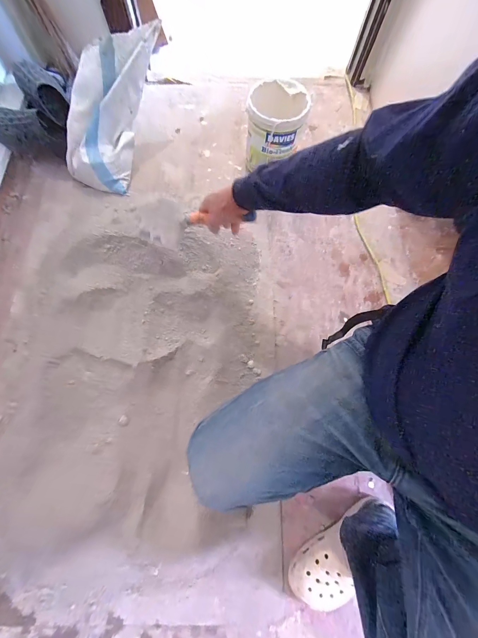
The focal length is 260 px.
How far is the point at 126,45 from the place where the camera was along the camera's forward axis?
28.90 inches

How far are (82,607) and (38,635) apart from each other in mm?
104

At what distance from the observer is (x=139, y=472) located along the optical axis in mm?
588

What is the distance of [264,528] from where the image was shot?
572 mm

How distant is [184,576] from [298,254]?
0.85 meters

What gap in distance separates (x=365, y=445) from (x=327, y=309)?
18.67 inches

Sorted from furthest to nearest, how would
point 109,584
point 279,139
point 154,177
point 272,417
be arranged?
point 154,177 > point 279,139 > point 109,584 > point 272,417

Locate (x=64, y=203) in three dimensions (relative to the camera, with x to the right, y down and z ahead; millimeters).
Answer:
(-563, -371, 848)

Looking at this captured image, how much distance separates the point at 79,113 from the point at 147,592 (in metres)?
1.28

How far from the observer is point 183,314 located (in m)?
0.69

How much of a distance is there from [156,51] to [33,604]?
5.965 ft

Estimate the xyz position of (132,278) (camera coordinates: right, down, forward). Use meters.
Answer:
(-0.290, -0.111, 0.722)

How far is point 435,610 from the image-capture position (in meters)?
0.27

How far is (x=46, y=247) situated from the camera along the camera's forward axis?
80.0 centimetres

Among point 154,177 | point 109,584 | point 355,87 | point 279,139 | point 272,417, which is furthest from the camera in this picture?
point 355,87

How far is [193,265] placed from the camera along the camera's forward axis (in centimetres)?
72.0

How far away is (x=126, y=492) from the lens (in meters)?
0.56

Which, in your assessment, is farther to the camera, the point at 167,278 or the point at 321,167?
the point at 167,278

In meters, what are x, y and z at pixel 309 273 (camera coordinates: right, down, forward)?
(0.216, -0.138, 0.803)

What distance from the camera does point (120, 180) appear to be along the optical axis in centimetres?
83.3

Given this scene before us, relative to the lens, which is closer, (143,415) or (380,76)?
(143,415)

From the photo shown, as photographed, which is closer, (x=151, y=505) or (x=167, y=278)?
(x=151, y=505)

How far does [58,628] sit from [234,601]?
1.203 feet
